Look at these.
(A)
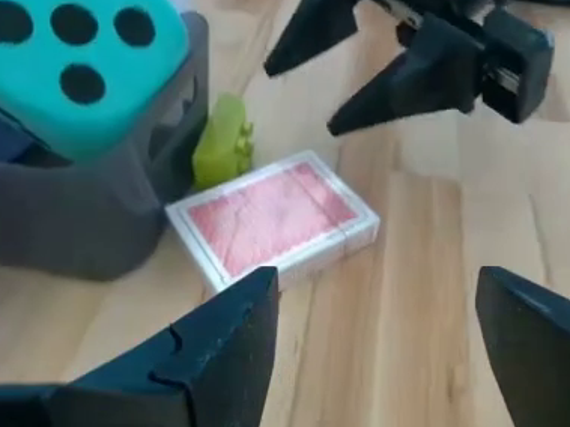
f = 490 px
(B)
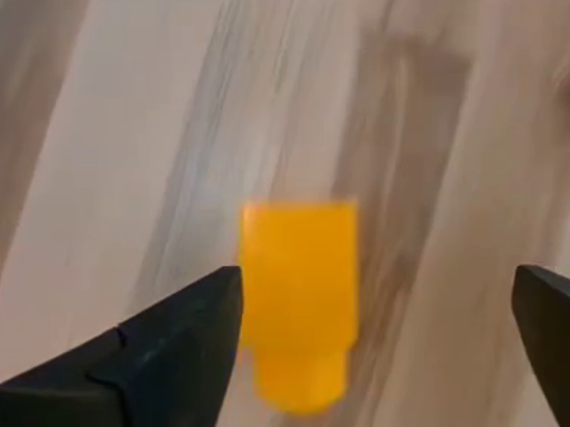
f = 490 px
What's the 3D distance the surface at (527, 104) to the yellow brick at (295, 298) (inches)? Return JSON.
{"answer_in": 4.1}
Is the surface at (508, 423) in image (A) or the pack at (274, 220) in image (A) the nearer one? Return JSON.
{"answer": "surface at (508, 423) in image (A)"}
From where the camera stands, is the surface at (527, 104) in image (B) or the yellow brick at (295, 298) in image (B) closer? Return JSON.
{"answer": "yellow brick at (295, 298) in image (B)"}
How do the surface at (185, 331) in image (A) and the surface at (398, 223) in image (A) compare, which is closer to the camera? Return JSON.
{"answer": "surface at (185, 331) in image (A)"}
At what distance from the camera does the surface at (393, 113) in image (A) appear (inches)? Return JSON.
{"answer_in": 10.0}
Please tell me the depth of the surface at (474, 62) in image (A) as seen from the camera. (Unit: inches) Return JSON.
{"answer_in": 8.9}
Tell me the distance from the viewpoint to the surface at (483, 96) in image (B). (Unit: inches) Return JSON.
{"answer_in": 6.3}
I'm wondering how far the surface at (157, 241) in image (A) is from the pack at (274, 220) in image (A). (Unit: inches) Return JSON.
{"answer_in": 2.5}
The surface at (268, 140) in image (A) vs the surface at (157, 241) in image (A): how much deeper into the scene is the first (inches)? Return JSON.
{"answer_in": 2.4}
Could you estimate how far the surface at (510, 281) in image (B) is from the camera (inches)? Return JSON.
{"answer_in": 6.2}
